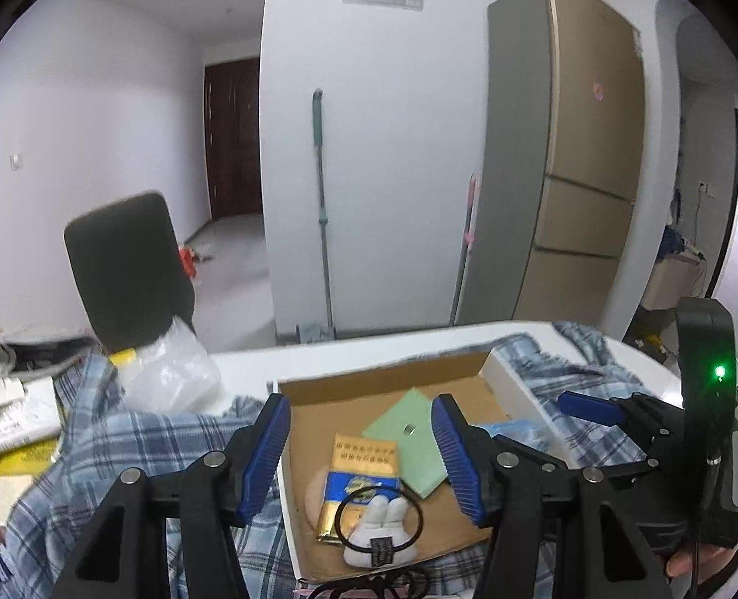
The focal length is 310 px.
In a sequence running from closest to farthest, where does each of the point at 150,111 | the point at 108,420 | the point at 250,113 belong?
the point at 108,420 < the point at 150,111 < the point at 250,113

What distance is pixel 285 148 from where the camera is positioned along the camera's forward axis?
108.5cm

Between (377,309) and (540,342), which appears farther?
(377,309)

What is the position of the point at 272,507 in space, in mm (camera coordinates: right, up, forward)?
(-80, -172, 201)

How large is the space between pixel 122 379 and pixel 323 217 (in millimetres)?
1056

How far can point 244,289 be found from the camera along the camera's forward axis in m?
2.114

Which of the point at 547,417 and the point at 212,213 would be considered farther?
the point at 212,213

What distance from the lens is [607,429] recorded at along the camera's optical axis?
26.5cm

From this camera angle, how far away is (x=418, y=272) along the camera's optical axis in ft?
4.718

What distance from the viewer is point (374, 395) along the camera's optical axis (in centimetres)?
31.1

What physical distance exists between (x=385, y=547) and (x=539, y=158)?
106.8 cm

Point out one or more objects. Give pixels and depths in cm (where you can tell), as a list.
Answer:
- plaid shirt (112, 456)
- open cardboard box (376, 377): 29.9 cm
- green snap pouch (411, 441): 23.7 cm
- clear plastic bag (168, 373)
- black hair tie (379, 529)
- gold-and-blue pack (358, 476): 19.5 cm

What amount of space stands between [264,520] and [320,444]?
0.294 ft

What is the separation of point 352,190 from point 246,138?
284.6 cm

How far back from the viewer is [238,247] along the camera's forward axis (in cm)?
280.8

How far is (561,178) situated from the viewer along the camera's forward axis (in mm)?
782

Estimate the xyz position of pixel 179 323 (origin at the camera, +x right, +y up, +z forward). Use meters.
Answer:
(-0.236, -0.027, 0.327)

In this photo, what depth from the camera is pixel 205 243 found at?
2.903m
